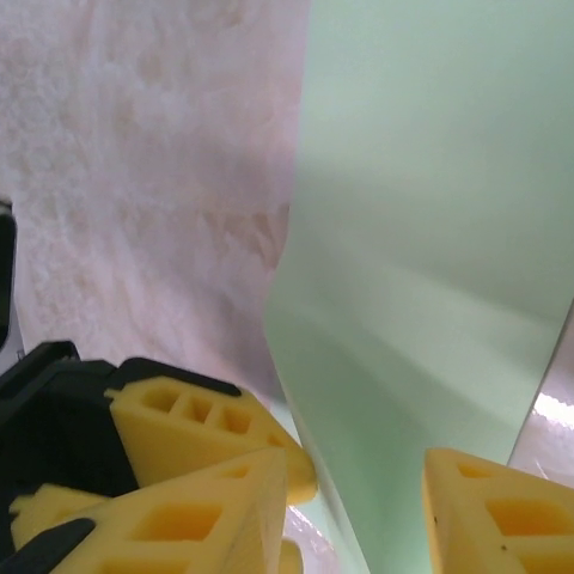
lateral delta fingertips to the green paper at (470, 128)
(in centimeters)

2.6 cm to the right

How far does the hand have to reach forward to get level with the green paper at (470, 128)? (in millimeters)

44 mm

